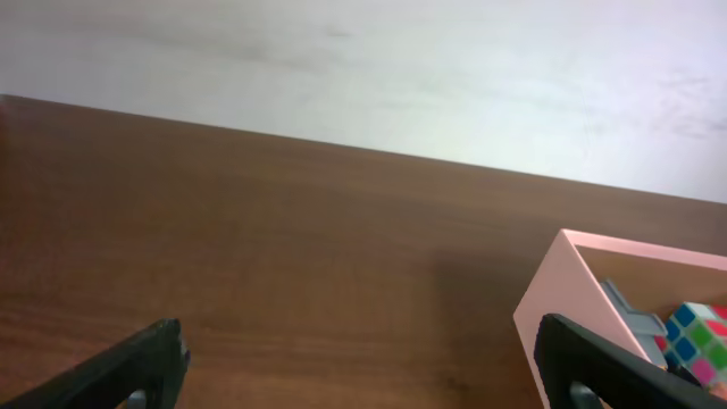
1. how do i move the hand so it points straight at the colour cube, left/right and up/down
Roughly is fine. Say it as you would aloud.
Two hundred sixty-five millimetres right, one hundred sixty millimetres down.
2. Moving forward 300 millimetres along where it's aimed, does the hand stay short of the colour cube? Yes or no?
No.
